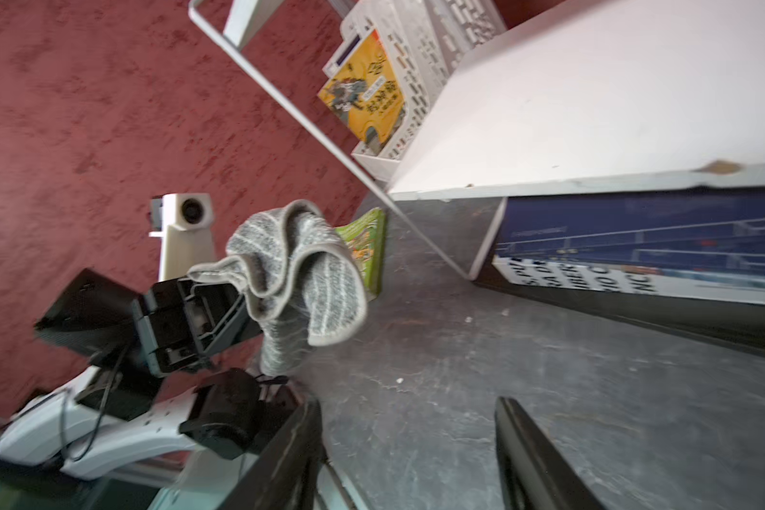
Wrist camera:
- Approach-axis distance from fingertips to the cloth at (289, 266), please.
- 13.2cm
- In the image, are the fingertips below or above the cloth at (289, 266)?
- Below
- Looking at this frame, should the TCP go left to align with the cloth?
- Yes
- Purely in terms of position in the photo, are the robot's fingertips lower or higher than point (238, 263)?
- Lower
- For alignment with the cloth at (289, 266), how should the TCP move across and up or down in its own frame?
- Left: 8.2cm and down: 3.2cm
